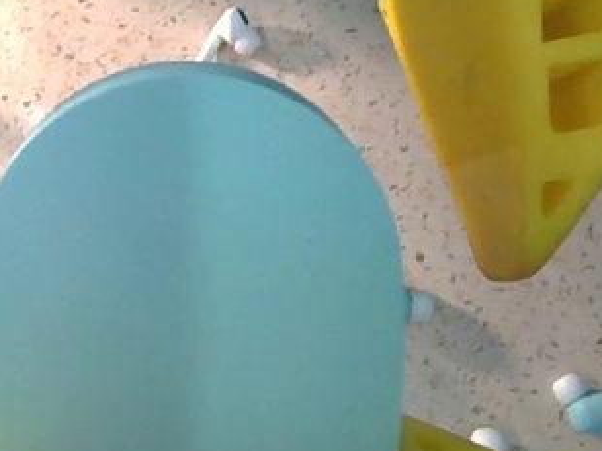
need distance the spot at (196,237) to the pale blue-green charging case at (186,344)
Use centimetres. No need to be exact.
Roughly 1 centimetre in a straight line.
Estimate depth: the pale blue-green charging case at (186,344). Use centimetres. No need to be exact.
Roughly 7 centimetres.
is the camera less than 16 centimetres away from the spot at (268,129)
Yes
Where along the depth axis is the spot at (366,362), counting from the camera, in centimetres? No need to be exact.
It's 7 centimetres away.
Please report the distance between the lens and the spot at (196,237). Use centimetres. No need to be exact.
Close to 7 centimetres.
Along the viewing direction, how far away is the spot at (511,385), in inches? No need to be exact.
Estimated at 12 inches.
